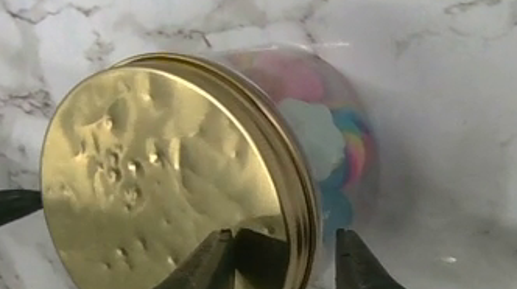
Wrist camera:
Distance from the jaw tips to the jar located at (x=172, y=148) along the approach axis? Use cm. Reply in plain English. About 2.0 cm along the axis.
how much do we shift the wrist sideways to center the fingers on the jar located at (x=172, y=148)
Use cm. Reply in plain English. 2.8 cm to the left to line up with the jar located at (x=172, y=148).
